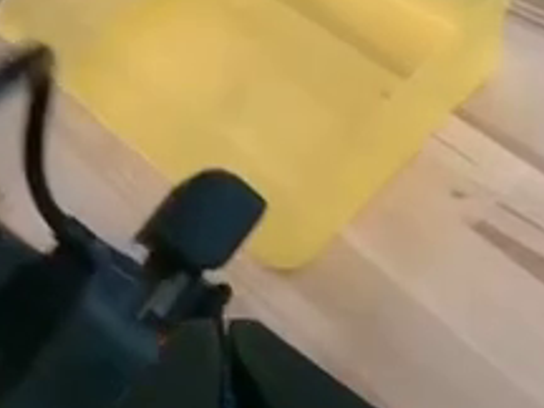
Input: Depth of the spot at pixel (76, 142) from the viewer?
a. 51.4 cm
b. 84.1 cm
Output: a. 51.4 cm
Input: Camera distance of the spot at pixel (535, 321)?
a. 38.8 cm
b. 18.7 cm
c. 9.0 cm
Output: a. 38.8 cm
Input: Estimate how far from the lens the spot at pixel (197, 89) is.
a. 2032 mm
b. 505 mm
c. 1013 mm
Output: b. 505 mm
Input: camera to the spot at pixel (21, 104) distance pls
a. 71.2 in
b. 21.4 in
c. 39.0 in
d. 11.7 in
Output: b. 21.4 in
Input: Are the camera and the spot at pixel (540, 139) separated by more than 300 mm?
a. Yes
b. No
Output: a. Yes
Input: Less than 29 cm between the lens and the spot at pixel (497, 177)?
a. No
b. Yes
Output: a. No
